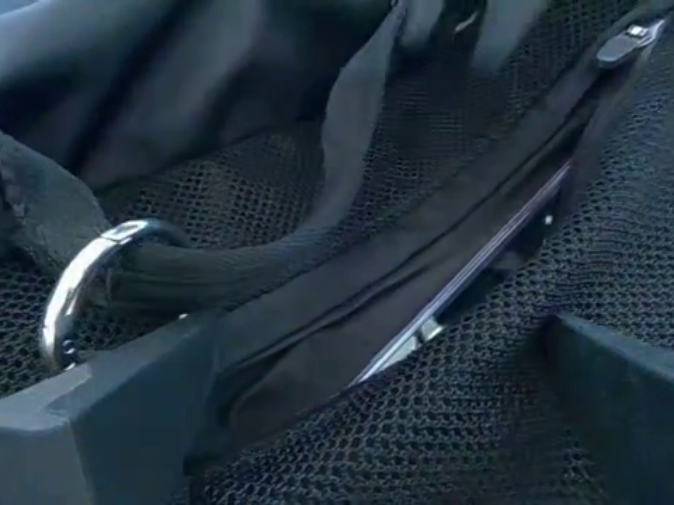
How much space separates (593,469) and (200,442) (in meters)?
0.082

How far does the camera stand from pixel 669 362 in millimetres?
76

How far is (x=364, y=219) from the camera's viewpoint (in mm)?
123

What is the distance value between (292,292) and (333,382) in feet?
0.079

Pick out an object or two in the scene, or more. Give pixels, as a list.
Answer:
- silver metal ring (80, 286)

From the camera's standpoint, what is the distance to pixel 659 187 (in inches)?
4.76

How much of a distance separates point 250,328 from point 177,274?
2.1cm

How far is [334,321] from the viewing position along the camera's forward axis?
0.357 ft

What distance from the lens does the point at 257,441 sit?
0.097m

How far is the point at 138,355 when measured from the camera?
7.9cm

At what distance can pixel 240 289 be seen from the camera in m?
0.111

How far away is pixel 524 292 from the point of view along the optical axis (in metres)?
0.104

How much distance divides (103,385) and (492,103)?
0.421 feet

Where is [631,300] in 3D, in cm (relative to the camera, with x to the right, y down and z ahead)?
(7.0, 1.2, 10.6)

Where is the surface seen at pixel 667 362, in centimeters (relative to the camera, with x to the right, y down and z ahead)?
(5.7, 1.9, 7.6)
